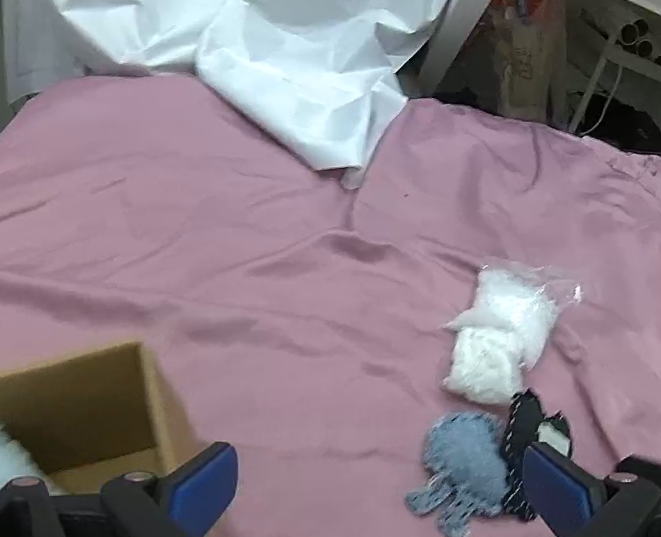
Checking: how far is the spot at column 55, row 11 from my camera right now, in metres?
About 0.519 m.
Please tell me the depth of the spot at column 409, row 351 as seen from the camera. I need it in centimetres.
It's roughly 33.2 cm from the lens.
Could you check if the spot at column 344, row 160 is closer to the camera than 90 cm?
yes
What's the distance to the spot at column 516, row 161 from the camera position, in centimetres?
Looks like 51.3 cm.
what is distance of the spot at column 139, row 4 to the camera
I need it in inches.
It's roughly 22.8 in from the lens.
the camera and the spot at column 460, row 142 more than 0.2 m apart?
yes
